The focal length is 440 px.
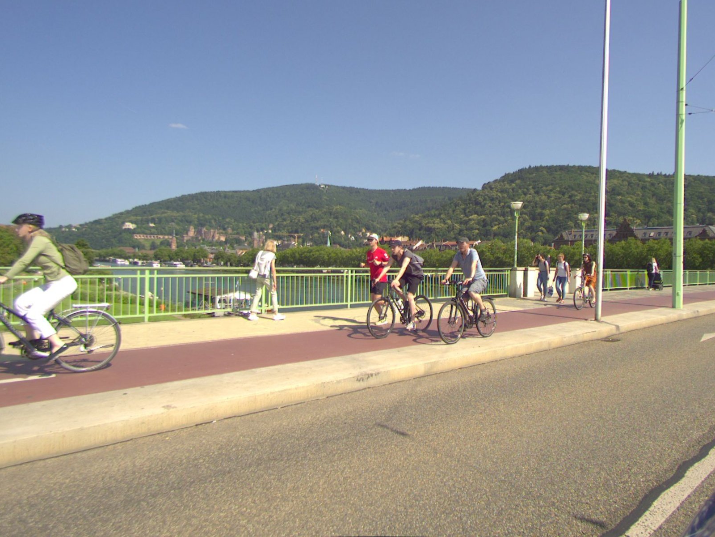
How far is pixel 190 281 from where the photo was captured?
925 centimetres

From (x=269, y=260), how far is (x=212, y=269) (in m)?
1.19

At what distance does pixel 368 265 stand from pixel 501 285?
8.27 metres

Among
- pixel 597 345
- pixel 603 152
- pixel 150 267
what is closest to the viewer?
pixel 597 345

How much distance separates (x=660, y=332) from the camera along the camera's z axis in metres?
10.0

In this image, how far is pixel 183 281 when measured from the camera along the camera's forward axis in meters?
9.17

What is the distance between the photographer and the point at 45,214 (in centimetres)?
507

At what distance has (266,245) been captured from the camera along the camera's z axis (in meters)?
9.59

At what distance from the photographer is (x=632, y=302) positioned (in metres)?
15.2

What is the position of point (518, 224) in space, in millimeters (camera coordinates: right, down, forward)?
(6059, -1575, 16386)

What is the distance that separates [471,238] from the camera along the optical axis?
7.75 metres

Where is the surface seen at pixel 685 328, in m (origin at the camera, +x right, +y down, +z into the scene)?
(8.12, 1.43, 10.62)

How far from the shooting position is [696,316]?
1323 centimetres

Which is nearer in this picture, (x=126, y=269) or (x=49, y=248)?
(x=49, y=248)

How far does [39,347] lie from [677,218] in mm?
17145

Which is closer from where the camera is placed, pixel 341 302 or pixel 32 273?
pixel 32 273

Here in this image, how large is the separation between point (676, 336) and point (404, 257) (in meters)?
6.50

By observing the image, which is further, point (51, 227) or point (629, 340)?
point (629, 340)

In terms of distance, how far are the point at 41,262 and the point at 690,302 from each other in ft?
61.9

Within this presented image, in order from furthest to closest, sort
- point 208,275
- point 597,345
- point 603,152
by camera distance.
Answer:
point 603,152 → point 208,275 → point 597,345

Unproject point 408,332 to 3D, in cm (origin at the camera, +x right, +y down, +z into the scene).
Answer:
(96, 115, 830)

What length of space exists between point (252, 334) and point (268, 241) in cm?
250

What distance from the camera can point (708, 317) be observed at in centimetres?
1310
